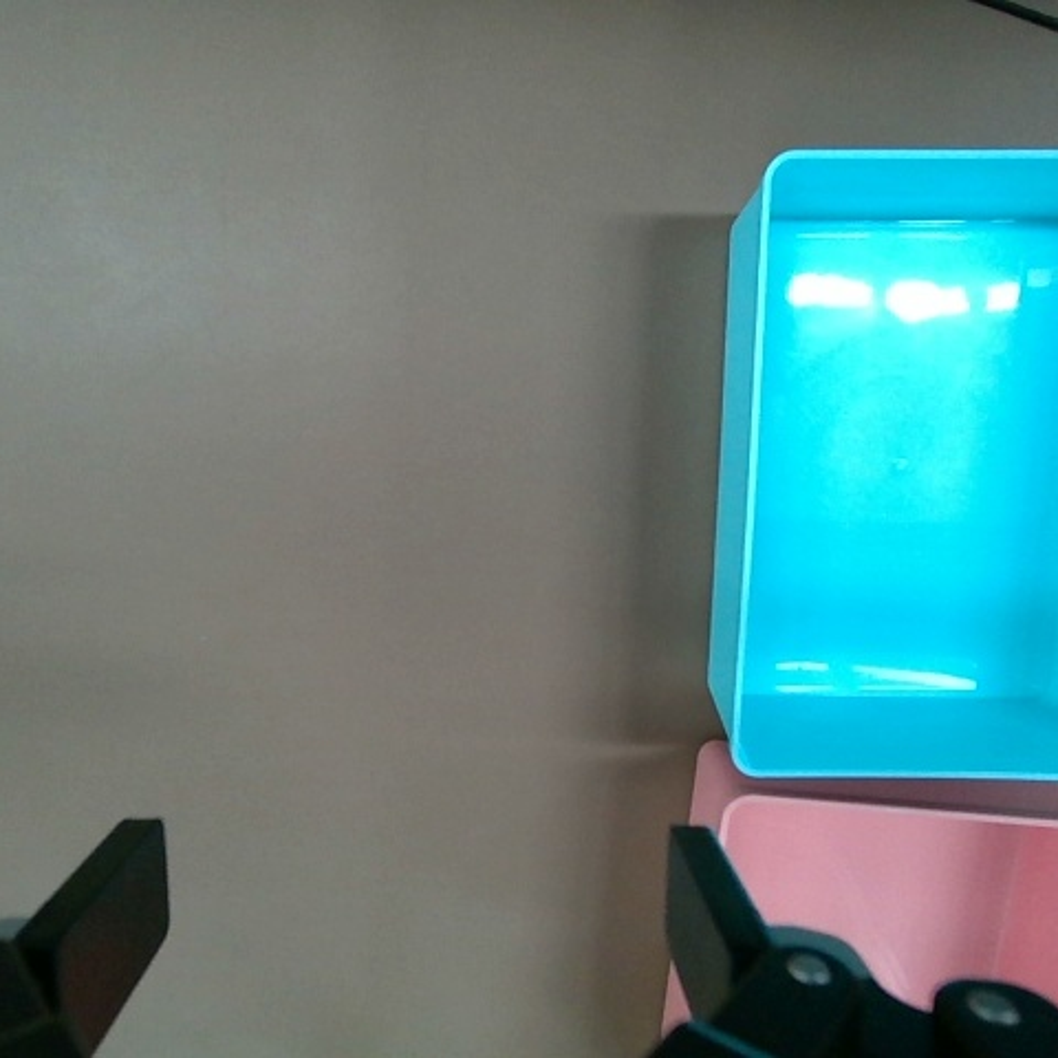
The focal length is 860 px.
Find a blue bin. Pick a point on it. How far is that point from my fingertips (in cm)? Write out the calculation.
Where the fingertips would meet: pixel (425, 843), depth ~ 16.4 cm
Blue bin: pixel (948, 589), depth ~ 54.0 cm
Ahead = object depth - fingertip depth = 54.0 - 16.4 = 37.6 cm
Right of the fingertips ~ 30.8 cm
Down from the fingertips ~ -2.3 cm
Straight-line distance = sqrt(ahead**2 + right**2 + down**2) = sqrt(37.6**2 + 30.8**2 + (-2.3)**2) = 48.7 cm
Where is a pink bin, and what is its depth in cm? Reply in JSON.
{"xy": [1017, 882], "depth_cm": 56.4}
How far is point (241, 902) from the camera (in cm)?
58.3
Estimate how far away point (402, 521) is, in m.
0.539
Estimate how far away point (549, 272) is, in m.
0.513
